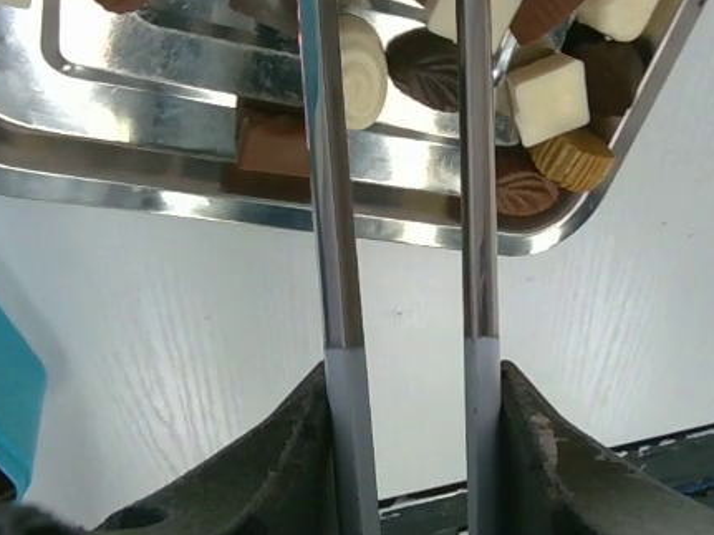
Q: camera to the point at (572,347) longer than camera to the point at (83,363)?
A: yes
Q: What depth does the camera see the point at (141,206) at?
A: I'd estimate 26.3 centimetres.
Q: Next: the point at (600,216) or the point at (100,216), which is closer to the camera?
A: The point at (100,216).
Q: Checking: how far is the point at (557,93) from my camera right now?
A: 25.6 centimetres.
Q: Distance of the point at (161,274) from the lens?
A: The point at (161,274) sits about 29.2 centimetres away.
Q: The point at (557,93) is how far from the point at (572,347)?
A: Around 16.1 centimetres, point to point.
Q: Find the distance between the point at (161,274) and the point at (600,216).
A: The distance is about 19.3 centimetres.
